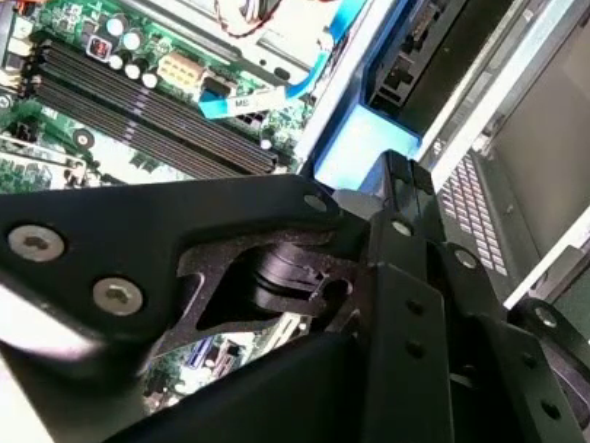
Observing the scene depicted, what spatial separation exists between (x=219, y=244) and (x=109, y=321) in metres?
0.028

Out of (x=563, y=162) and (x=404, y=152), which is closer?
(x=404, y=152)

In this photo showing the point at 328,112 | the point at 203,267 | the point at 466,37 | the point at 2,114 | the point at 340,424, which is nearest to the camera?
the point at 340,424

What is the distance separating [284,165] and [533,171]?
0.131 metres

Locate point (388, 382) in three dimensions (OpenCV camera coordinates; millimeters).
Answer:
(12, 21, 74)

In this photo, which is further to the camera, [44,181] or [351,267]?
[44,181]

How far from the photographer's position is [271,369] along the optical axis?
7.9 centimetres

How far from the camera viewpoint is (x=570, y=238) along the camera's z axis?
15.9 cm

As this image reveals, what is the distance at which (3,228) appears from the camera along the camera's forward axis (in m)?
0.076

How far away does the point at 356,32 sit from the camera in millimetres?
163

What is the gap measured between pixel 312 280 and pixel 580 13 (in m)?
0.244

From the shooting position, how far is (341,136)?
0.165 meters

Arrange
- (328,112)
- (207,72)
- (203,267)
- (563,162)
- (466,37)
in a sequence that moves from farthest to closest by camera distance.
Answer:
1. (207,72)
2. (563,162)
3. (328,112)
4. (466,37)
5. (203,267)

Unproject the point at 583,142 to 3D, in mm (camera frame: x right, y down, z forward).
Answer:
(115, -32, 218)

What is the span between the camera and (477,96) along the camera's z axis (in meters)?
0.160

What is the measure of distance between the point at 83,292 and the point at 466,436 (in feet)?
0.183

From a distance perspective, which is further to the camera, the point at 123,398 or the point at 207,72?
the point at 207,72

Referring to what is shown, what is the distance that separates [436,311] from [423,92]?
3.30 inches

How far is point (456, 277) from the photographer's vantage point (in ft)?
0.386

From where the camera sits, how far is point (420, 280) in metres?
0.107

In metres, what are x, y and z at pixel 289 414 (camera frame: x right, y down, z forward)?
(-0.001, 0.024, 0.073)

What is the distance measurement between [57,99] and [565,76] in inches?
10.27

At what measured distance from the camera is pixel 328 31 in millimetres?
231
